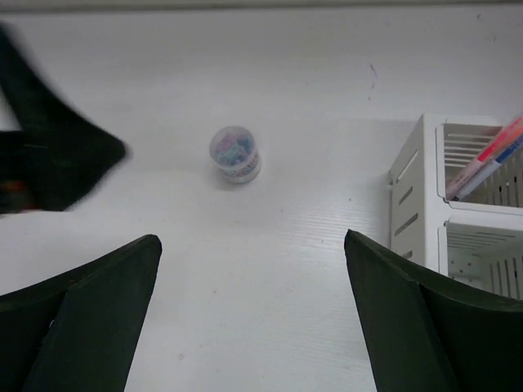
the white container at pixel column 233, row 150 aperture needed (millimetres): 55
